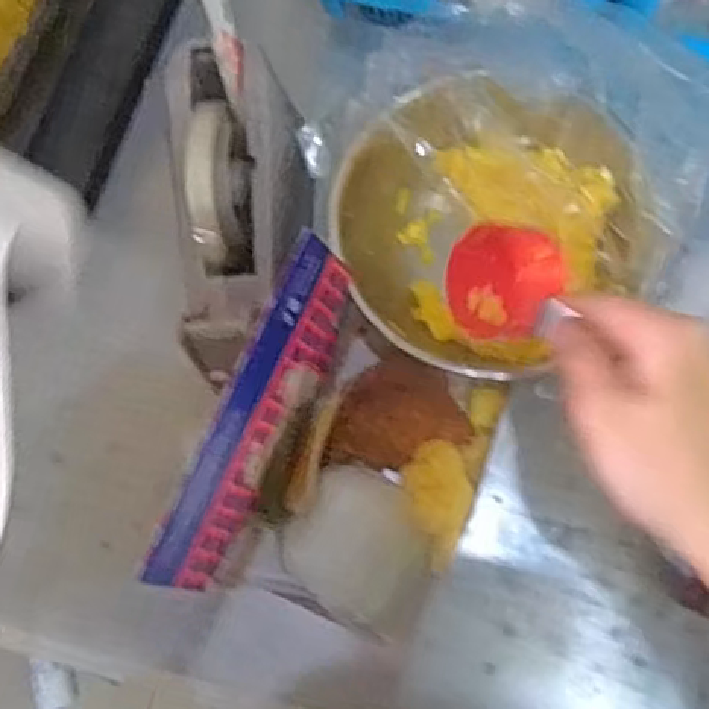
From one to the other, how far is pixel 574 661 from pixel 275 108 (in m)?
0.37

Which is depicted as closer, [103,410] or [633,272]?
[633,272]

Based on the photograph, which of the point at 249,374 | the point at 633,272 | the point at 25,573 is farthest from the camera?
the point at 25,573

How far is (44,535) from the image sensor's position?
0.56 meters

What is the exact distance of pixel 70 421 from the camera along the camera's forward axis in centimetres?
57.7

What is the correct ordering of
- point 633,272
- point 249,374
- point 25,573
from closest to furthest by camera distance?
point 249,374 < point 633,272 < point 25,573

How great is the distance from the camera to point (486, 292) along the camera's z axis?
423 mm

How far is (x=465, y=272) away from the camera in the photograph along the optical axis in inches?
16.31

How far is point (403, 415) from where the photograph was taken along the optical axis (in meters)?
0.49

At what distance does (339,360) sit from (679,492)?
0.938 ft

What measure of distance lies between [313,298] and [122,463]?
0.21m

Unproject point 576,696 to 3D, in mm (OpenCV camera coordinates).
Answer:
(129, 198, 500)

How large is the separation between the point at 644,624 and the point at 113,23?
0.55m

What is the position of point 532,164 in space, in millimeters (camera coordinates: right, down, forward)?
(103, -110, 484)

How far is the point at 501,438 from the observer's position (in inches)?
20.45

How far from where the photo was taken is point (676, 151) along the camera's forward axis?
45.9 cm

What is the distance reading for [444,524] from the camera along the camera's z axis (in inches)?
19.36

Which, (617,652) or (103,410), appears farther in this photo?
(103,410)

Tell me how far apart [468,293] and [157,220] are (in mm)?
258

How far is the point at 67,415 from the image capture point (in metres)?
0.58

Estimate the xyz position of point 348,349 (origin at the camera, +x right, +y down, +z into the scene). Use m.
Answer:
(-0.003, -0.003, 0.547)

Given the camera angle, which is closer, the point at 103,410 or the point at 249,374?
the point at 249,374

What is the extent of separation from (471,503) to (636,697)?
0.486ft
